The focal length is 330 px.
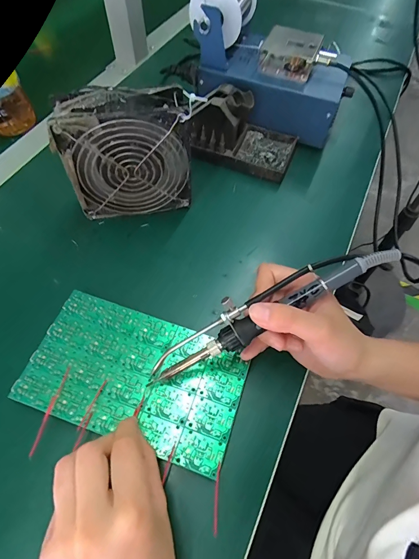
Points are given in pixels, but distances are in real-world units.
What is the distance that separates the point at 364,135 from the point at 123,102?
0.312 meters

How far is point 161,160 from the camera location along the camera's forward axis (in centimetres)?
32.0

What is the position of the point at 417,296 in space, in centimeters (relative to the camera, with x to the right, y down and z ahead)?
(77.0, 6.4, 121.6)

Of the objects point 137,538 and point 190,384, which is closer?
point 137,538

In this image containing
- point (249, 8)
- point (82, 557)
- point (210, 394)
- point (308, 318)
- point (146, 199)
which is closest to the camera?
point (82, 557)

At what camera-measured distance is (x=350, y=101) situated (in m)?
0.442

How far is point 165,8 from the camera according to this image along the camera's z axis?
1.027 metres

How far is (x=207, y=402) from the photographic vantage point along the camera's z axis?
265mm

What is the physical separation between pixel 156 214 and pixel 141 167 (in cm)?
6.7

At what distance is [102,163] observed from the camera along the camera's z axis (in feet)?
1.014

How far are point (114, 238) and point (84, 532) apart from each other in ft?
0.873

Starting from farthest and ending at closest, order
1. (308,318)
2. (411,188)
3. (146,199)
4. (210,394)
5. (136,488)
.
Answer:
(411,188)
(146,199)
(210,394)
(308,318)
(136,488)

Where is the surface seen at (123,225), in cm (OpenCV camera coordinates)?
(-9.6, -6.0, 36.9)

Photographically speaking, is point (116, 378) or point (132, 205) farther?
point (132, 205)

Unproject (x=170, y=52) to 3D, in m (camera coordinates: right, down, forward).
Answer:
(-0.064, -0.370, 0.536)

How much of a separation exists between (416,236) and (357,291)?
45.4 cm

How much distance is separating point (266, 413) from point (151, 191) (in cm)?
25.6

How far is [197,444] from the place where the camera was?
24.9 cm

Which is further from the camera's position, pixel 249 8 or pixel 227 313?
pixel 249 8

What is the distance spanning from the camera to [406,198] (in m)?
1.426

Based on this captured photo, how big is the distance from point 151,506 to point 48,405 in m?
0.119

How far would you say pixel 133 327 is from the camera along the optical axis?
29.5 centimetres

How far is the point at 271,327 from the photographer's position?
0.237 metres
